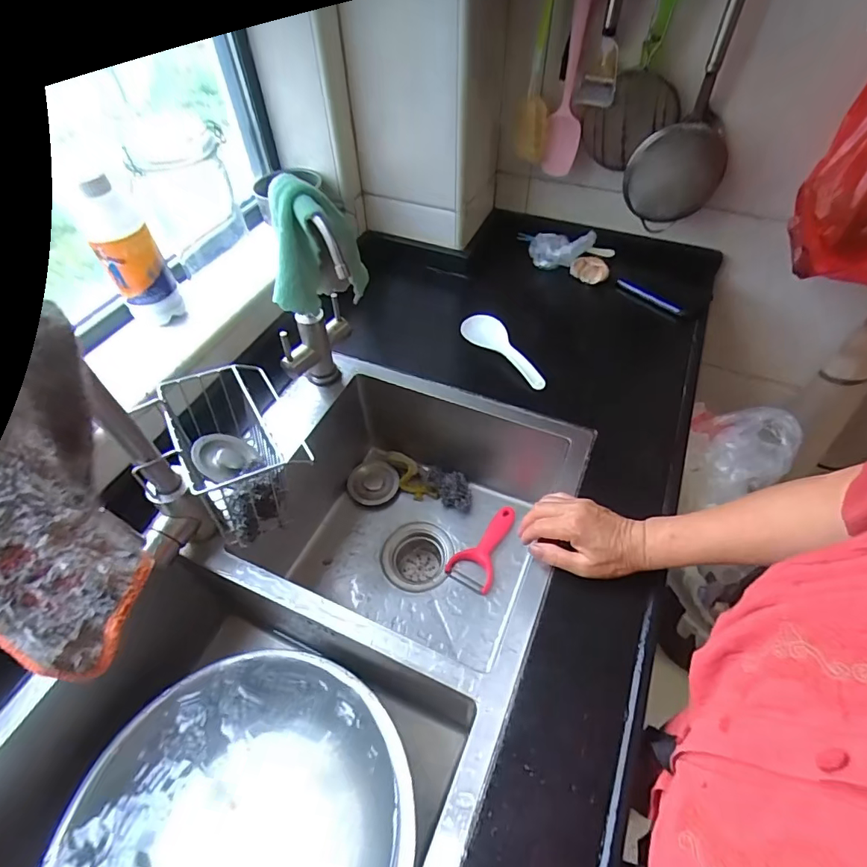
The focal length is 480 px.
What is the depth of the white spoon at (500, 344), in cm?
70.7
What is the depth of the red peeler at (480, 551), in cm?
71.5
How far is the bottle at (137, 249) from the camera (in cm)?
59.0
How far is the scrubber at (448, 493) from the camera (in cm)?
76.8
